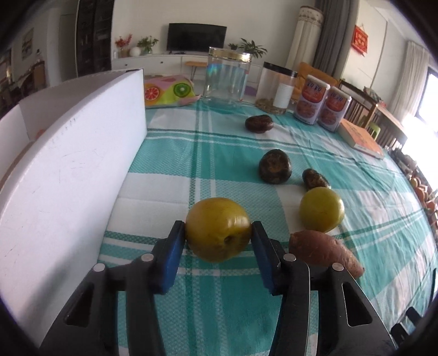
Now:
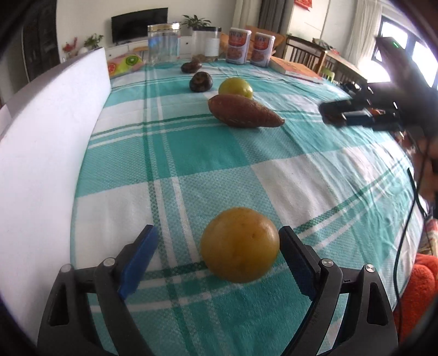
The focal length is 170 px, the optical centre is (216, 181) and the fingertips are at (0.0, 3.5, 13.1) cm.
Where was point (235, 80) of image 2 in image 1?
[325, 193]
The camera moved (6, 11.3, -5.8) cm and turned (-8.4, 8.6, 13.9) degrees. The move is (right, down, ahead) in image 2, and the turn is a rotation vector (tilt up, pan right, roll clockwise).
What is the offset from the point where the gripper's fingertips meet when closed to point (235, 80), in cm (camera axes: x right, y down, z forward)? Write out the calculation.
Match in image 1: (325, 193)
Lens distortion: too large to triangulate
Estimated depth ≈ 20.6 cm
Right of the camera ≈ 2.7 cm
Down from the camera ≈ -14.1 cm
Offset = (right, down, depth) - fingertips = (2.7, -14.1, 20.6) - (0.0, 3.5, 13.1) = (2.7, -17.6, 7.5) cm
Between the fingers? no
